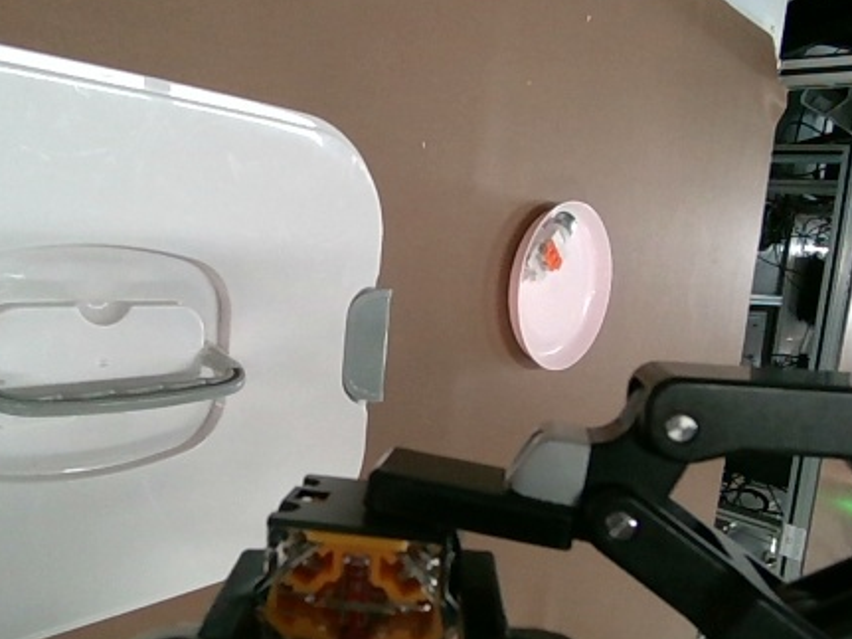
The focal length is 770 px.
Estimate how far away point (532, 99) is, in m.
0.772
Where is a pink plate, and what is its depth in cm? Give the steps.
Pixel: (560, 273)
Edges: (553, 369), (567, 201)
Size in pixels = √((567 - 553)² + (369 - 201)²) = 169 px
True size ≈ 18.3 cm
Distance = focal length · true size / size in pixels = 770 · 18.3 / 169 = 83.4 cm
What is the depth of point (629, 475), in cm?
16.5
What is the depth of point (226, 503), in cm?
38.4
